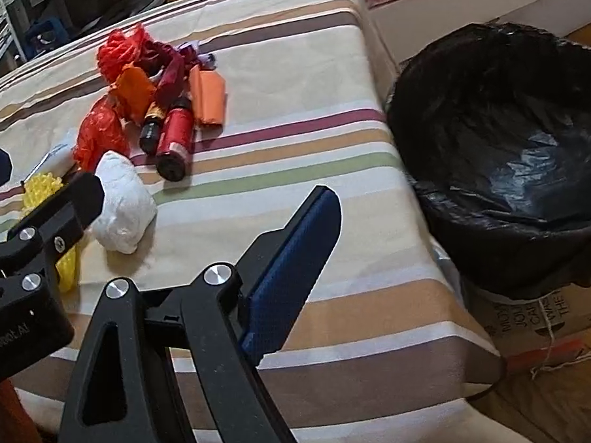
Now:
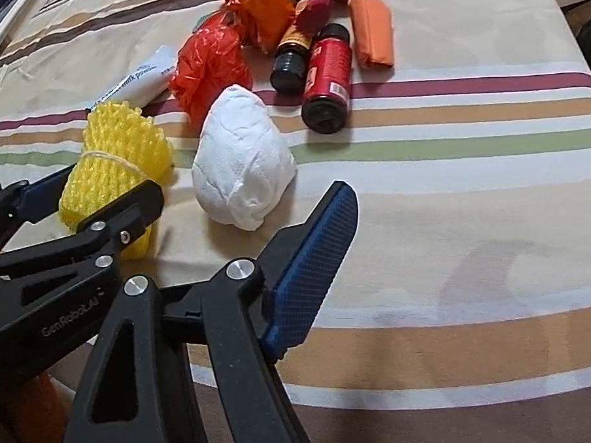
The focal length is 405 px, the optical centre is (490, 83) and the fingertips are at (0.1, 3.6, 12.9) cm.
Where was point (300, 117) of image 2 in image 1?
[156, 171]
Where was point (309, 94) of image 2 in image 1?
[158, 153]
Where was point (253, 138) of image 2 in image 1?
[120, 186]
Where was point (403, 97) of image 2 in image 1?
[228, 147]
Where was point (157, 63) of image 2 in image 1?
[68, 141]
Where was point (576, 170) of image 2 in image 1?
[347, 189]
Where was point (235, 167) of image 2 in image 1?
[109, 206]
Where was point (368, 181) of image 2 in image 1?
[198, 212]
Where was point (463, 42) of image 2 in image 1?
[277, 97]
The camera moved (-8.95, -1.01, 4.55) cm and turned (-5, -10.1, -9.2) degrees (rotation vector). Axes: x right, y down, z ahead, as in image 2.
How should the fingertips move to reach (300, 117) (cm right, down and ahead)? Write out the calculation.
Match in image 1: (156, 171)
Lens distortion: too large to triangulate
Estimated depth ≈ 19.3 cm
Right of the camera ≈ -9.9 cm
Down from the camera ≈ 1.8 cm
Offset = (right, down, depth) − fingertips = (-9.9, 1.8, 19.3) − (0.1, 3.6, 12.9) = (-10.0, -1.8, 6.4) cm
Would the fingertips close on that exact spot? no
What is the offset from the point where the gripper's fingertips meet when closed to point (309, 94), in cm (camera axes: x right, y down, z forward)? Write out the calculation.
Match in image 1: (158, 153)
Lens distortion: too large to triangulate
Estimated depth ≈ 17.4 cm
Right of the camera ≈ -8.4 cm
Down from the camera ≈ 0.5 cm
Offset = (right, down, depth) − fingertips = (-8.4, 0.5, 17.4) − (0.1, 3.6, 12.9) = (-8.5, -3.1, 4.5) cm
Would the fingertips close on that exact spot? no
